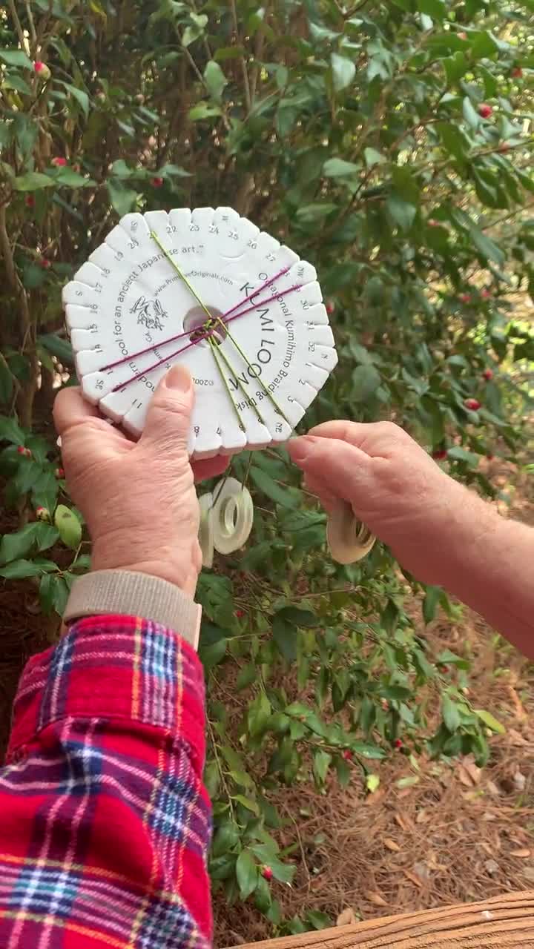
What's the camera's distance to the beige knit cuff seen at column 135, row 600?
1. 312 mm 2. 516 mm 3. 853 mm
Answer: 2
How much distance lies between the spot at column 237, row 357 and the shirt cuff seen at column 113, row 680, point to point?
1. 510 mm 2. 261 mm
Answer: 2
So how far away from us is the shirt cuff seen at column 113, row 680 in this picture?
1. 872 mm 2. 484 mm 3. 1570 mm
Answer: 2
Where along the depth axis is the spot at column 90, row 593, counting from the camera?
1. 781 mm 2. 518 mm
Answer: 2
